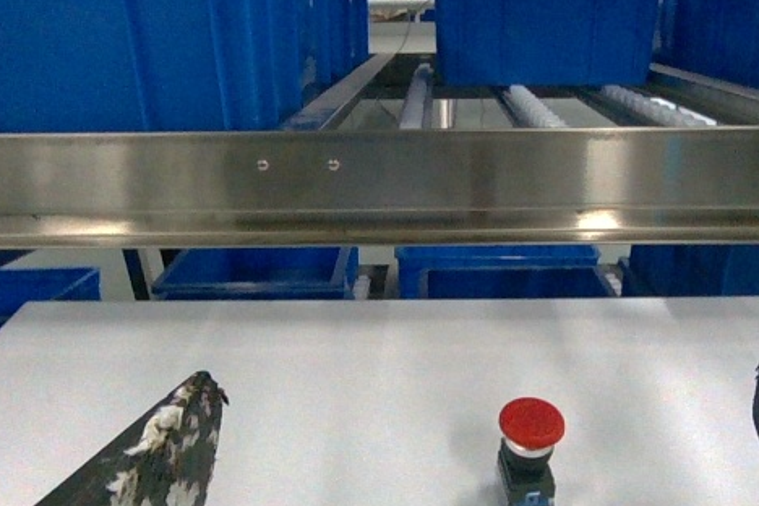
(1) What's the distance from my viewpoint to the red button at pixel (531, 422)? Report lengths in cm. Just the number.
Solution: 38.1
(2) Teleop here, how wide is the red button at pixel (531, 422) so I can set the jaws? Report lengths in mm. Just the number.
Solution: 37
